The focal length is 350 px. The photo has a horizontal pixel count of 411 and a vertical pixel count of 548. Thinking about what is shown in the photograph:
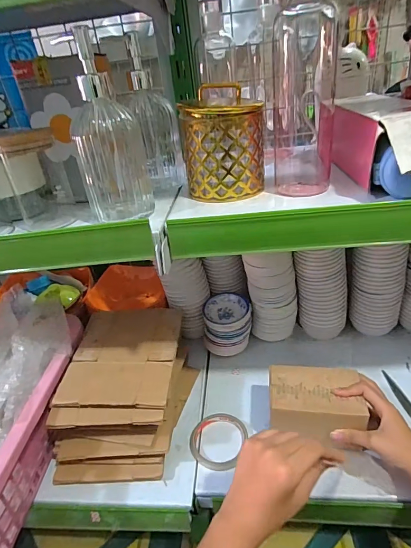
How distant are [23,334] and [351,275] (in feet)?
1.87

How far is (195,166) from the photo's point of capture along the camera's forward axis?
417 mm

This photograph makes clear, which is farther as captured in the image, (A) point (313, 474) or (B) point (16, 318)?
(B) point (16, 318)

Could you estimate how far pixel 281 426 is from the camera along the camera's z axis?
0.48m

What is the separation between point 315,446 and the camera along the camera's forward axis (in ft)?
1.14

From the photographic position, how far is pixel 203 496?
48.5 centimetres

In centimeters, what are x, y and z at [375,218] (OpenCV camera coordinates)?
(19.2, -6.3, 39.5)

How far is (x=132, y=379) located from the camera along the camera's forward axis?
0.51 metres

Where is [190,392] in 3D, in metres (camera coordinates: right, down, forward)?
(-0.026, 0.215, 0.633)

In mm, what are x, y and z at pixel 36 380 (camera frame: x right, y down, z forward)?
(-249, 156, 513)

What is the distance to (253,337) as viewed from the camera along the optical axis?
0.71 meters

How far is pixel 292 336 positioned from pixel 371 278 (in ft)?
0.61

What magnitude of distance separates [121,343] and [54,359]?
0.10 metres

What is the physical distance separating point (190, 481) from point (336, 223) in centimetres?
40.9

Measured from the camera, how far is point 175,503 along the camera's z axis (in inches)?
18.99

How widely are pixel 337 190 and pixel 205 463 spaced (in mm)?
425

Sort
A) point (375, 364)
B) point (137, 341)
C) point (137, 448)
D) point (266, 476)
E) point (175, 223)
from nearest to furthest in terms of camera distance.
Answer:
1. point (266, 476)
2. point (175, 223)
3. point (137, 448)
4. point (137, 341)
5. point (375, 364)

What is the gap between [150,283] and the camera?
32.60 inches

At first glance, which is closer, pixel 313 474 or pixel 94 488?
pixel 313 474

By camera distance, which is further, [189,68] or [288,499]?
[189,68]

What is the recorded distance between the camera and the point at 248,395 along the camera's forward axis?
61.4 cm

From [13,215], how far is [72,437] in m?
0.33

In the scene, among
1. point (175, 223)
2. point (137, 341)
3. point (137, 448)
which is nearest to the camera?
point (175, 223)
